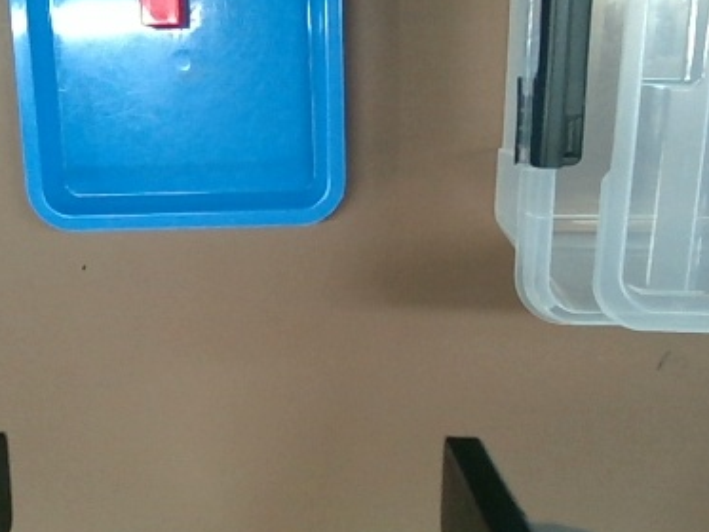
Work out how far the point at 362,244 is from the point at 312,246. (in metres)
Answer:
Approx. 0.043 metres.
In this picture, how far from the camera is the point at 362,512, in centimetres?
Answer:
Approx. 71.1 centimetres.
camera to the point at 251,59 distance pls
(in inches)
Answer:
Approx. 23.4 inches.
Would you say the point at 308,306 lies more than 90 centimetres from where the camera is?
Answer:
No.
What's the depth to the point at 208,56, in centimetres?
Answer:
Approx. 59.0 centimetres.
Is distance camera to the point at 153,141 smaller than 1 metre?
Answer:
Yes.
